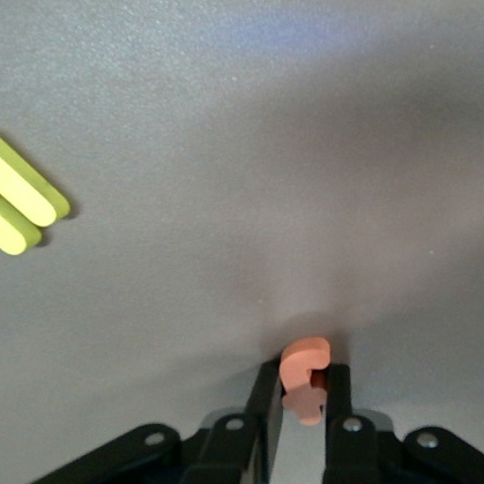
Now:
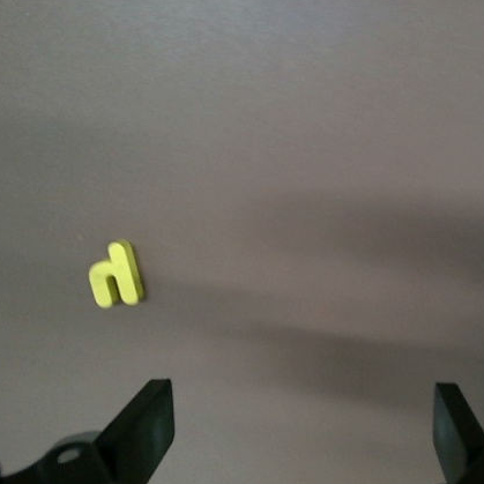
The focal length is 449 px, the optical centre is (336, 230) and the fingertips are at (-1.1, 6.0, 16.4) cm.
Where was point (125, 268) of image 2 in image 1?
[9, 175]
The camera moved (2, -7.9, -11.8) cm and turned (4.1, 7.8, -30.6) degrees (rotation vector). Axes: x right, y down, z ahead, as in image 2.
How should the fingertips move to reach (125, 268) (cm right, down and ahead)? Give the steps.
Same point in image 1: (9, 175)
Lens distortion: small
Without the rotation = (9, 175) rotated by (-4.1, -7.8, 30.6) degrees = (-9, 13)
Disparity in y = 13 − 268 = -255 px
Pixels from centre = 13 − 230 = -217 px
Depth = (focal length × move down − pixels from centre × move ahead) ÷ disparity = (449 × (-7.9) − (-217) × (-11.8)) ÷ (-255) = (-3547.1 − 2560.6) ÷ (-255) = -6107.7 ÷ (-255) = 24.0 cm
Right of the camera = (x − centre x) × depth ÷ focal length = (125 − 336) × 24.0 ÷ 449 = -11.3 cm
Down from the camera = (y − centre y) × depth ÷ focal length = (268 − 230) × 24.0 ÷ 449 = 2.0 cm
From the fingertips = (right, down, depth) − fingertips = (-11.3, 2.0, 24.0) − (-1.1, 6.0, 16.4) = (-10.2, -4.0, 7.6) cm
Is that point where the fingertips would close? no
